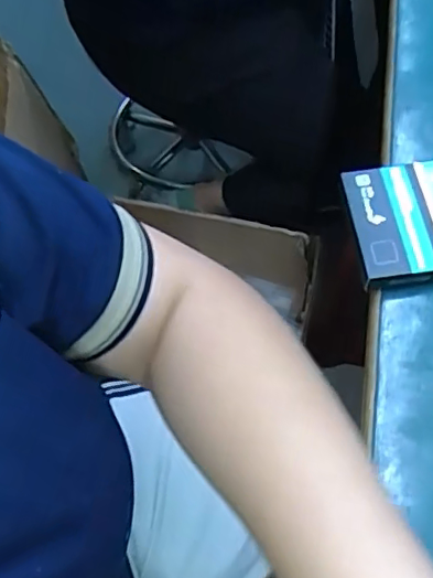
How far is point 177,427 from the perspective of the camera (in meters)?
0.305

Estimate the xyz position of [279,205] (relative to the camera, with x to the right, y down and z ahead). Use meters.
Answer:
(0.113, -0.148, 1.130)

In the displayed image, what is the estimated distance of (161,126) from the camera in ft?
4.060

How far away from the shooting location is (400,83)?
43.1 centimetres

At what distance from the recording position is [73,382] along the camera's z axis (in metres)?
0.275

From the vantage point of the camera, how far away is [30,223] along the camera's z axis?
0.863 ft

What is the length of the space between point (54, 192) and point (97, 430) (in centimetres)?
10.6

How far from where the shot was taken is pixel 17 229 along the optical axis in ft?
0.849

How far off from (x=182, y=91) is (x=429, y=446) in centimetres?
76.5

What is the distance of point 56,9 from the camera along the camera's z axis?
2248mm

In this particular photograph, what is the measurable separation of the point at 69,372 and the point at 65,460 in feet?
0.121

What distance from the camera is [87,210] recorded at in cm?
28.5

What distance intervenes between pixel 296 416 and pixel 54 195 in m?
0.140

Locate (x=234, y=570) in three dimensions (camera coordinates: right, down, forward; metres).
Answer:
(0.015, 0.235, 0.530)

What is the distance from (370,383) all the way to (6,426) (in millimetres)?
176

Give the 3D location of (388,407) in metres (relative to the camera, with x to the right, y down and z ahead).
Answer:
(0.086, 0.059, 0.315)

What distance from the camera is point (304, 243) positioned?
0.815m

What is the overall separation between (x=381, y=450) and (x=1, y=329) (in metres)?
0.184
